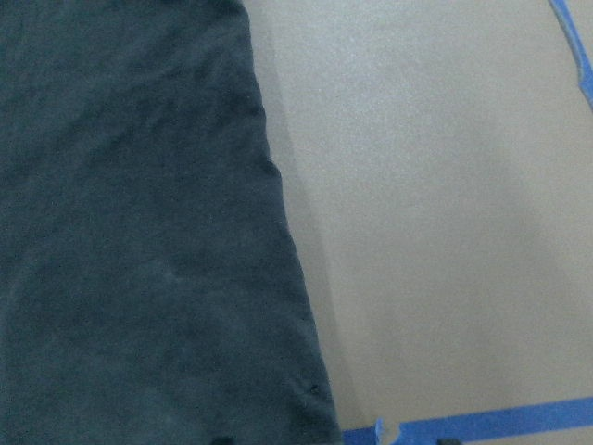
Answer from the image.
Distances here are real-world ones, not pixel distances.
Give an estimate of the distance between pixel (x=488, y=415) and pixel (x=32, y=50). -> 11.1 in
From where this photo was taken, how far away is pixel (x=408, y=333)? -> 6.9 in
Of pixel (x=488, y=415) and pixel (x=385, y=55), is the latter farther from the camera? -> yes
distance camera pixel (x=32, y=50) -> 9.1 in
